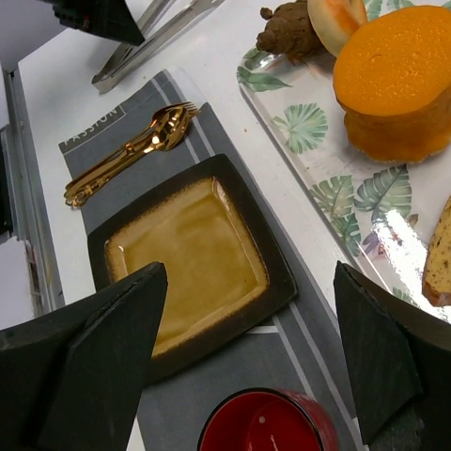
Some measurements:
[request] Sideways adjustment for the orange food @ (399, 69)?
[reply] 118 mm to the right to line up with the orange food @ (399, 69).
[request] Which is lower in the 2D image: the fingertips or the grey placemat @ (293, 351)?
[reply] In the 2D image, the grey placemat @ (293, 351) appears lower than the fingertips.
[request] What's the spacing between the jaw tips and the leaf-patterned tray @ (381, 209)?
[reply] 244 mm from the fingertips.
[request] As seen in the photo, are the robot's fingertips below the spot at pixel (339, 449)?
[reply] No.
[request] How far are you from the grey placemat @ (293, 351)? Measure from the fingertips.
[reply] 209 mm from the fingertips.
